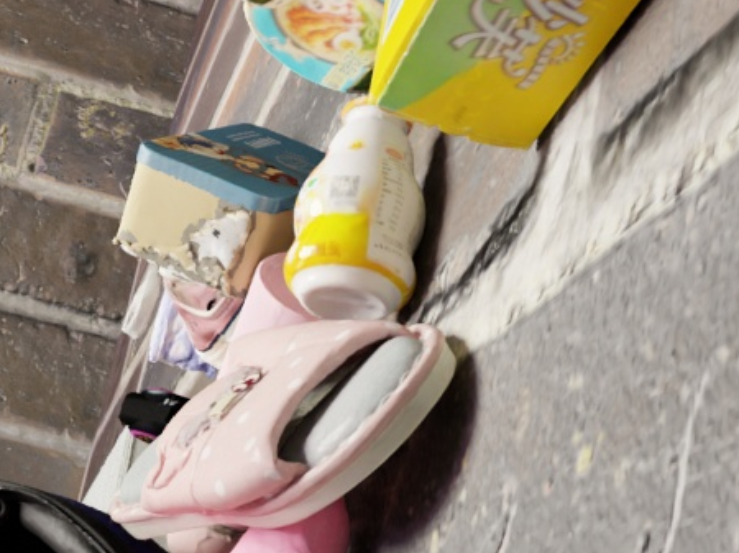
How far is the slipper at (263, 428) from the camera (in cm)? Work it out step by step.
Opposite edges: (110, 512), (457, 359)
Real span parallel to the image plane ≈ 17.4 cm
Span in the image = √((457 - 110)² + (512 - 359)²) = 379 px
Focal length ≈ 1510 px
Depth = focal length · real span / span in the image = 1510 · 17.4 / 379 = 69.3 cm
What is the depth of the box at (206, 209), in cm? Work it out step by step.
Opposite edges: (132, 173), (291, 233)
Real span parallel to the image plane ≈ 9.8 cm
Span in the image = √((291 - 132)² + (233 - 173)²) = 170 px
Depth = focal length · real span / span in the image = 1510 · 9.8 / 170 = 87.0 cm
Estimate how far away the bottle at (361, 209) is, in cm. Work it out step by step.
Opposite edges: (371, 103), (332, 319)
Real span parallel to the image plane ≈ 10.5 cm
Span in the image = √((371 - 332)² + (319 - 103)²) = 219 px
Depth = focal length · real span / span in the image = 1510 · 10.5 / 219 = 72.4 cm
